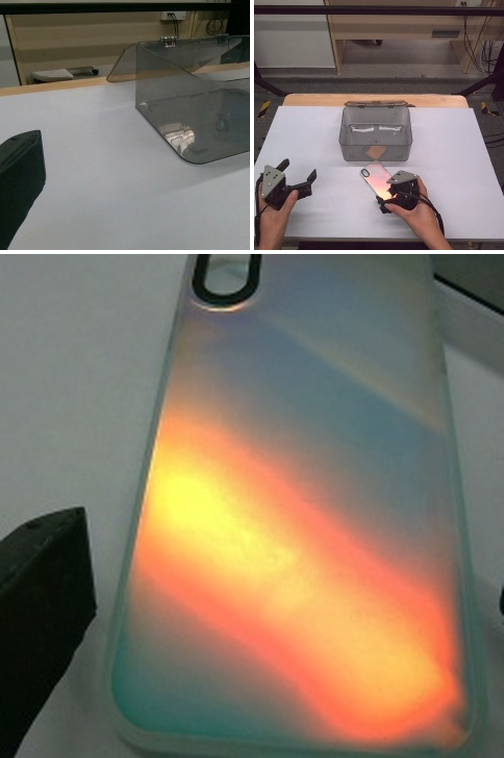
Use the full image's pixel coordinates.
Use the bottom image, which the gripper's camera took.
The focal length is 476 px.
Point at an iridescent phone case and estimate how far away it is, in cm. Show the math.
Pixel: (295, 521)
Endpoints: (140, 498), (459, 498)
Span in pixels = 459 - 140 = 319 px
Physical span ≈ 7.8 cm
Depth = focal length × physical span / span in pixels = 476 × 7.8 / 319 = 11.6 cm
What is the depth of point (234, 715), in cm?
9.5
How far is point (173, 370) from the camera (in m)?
0.132
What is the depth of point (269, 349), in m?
0.135
